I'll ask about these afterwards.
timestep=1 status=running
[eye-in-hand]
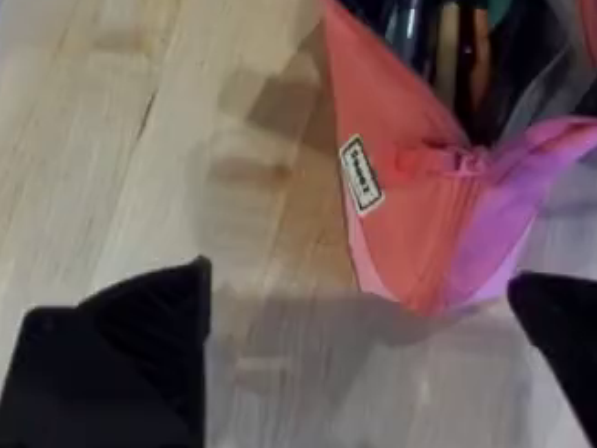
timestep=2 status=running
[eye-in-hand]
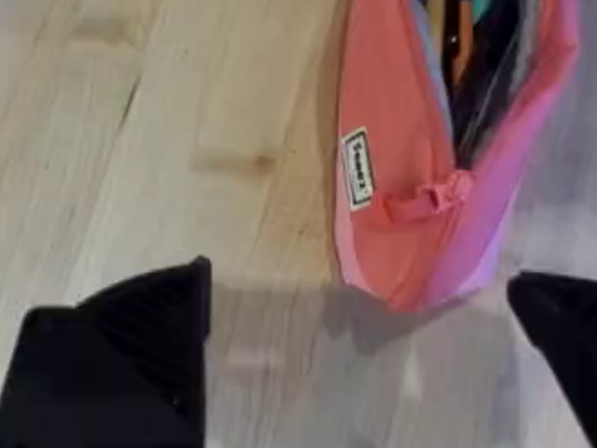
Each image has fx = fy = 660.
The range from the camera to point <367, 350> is 35.2 cm.
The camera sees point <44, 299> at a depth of 35.0 cm.
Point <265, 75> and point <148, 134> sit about 7.4 cm from each other.
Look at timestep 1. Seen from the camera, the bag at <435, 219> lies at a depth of 29.4 cm.
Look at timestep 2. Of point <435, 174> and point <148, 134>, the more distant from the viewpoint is point <148, 134>.
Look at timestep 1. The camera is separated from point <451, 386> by 35.1 cm.
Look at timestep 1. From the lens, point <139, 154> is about 37.6 cm away.
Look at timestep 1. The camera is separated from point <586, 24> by 32.5 cm.
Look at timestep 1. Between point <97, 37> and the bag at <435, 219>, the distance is 23.3 cm.
